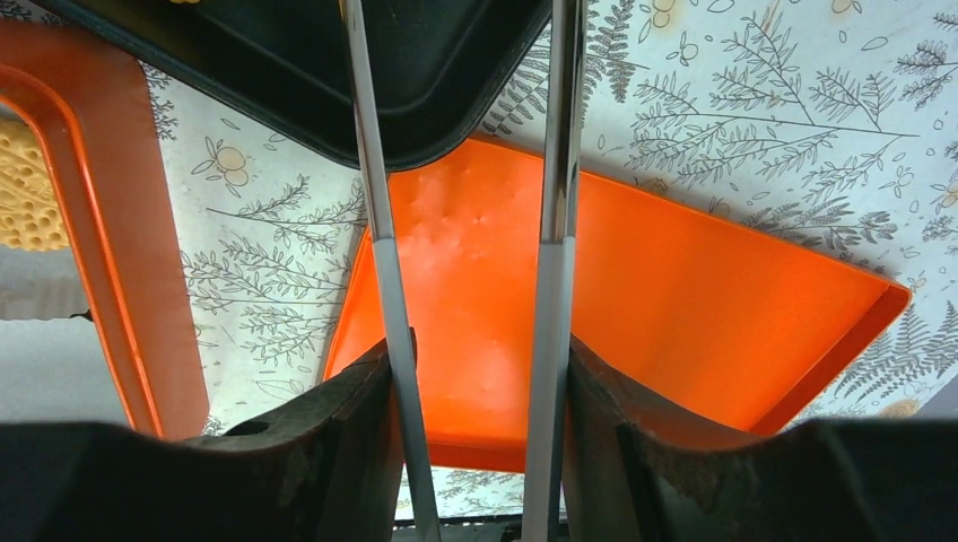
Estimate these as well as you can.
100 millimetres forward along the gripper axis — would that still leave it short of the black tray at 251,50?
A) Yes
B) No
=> B
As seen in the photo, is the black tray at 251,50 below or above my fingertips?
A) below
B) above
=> B
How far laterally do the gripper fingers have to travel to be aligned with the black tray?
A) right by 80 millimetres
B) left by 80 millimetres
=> B
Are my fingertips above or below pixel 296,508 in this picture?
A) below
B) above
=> B
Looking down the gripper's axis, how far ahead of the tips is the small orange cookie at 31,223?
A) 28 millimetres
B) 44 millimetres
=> B
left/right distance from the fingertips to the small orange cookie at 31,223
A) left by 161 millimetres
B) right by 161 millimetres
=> A
